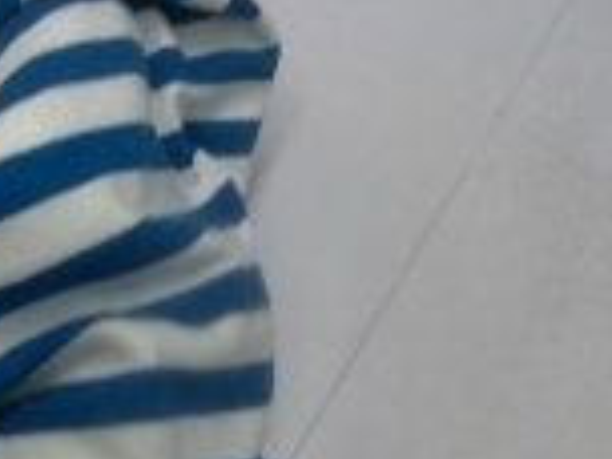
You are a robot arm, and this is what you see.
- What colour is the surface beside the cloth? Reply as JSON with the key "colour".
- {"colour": "light grey"}
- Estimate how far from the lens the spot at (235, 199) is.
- 20.4 centimetres
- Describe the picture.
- A rumpled blue and white striped cloth lies at the left on a pale grey surface crossed by a thin diagonal line.
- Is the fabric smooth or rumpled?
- The fabric is rumpled, with visible folds.
